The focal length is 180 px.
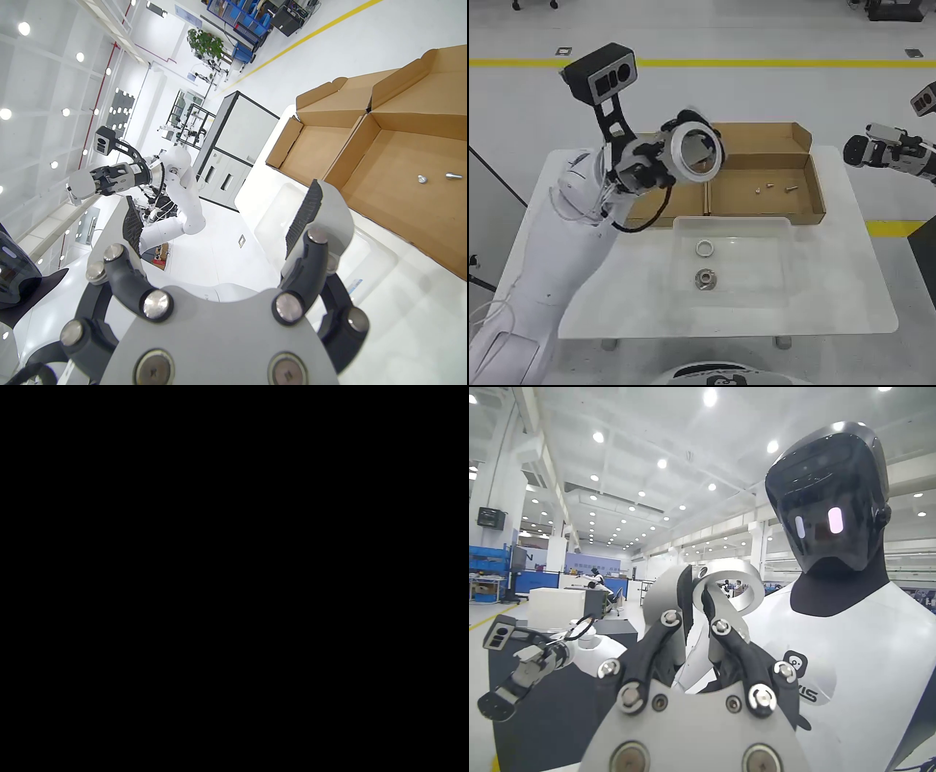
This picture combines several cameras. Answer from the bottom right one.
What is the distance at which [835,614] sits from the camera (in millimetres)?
240

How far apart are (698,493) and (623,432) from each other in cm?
222.6

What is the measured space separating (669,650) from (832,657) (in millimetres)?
228

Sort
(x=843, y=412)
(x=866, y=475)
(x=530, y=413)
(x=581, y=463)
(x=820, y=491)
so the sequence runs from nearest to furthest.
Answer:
(x=866, y=475) → (x=820, y=491) → (x=843, y=412) → (x=530, y=413) → (x=581, y=463)

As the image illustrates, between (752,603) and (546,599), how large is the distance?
3.877ft

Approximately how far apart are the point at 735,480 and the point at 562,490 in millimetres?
5345

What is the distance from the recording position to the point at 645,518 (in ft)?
21.334

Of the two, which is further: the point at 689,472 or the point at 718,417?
the point at 689,472

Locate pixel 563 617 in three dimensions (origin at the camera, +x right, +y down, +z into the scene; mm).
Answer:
(-753, 200, 958)

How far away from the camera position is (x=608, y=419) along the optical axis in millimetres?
2870

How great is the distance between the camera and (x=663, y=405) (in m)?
2.554

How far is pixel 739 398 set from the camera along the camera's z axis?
2344mm

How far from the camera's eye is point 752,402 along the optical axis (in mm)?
2370

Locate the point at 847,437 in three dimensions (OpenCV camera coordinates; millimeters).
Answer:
(180, -171, 186)

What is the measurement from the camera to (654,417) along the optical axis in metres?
2.772

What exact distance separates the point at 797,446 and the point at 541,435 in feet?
18.120

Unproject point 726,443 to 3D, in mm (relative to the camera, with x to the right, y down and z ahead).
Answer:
(558, -2560, 3122)

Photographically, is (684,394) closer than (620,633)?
No

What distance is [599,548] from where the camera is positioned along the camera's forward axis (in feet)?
22.714

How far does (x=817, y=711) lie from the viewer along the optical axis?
194 millimetres

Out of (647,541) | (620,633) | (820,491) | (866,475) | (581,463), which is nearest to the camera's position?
(866,475)

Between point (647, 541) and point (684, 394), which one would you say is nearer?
point (684, 394)

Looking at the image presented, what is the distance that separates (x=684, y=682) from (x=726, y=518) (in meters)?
5.852
